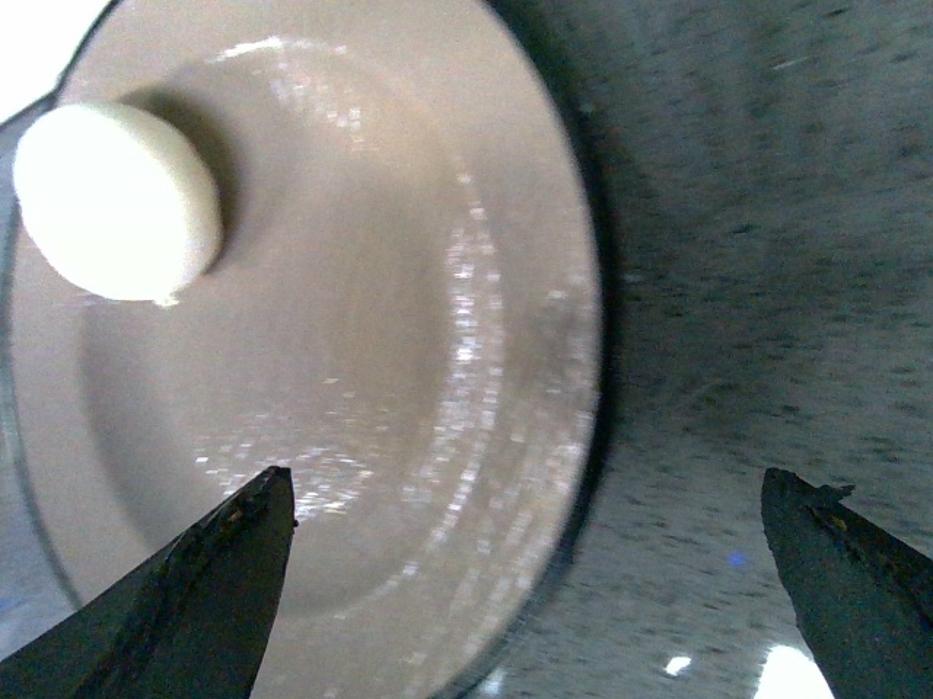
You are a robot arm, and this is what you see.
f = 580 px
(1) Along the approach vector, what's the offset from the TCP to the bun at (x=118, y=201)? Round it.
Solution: 10 centimeters.
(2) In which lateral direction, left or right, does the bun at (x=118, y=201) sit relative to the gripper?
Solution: Left.
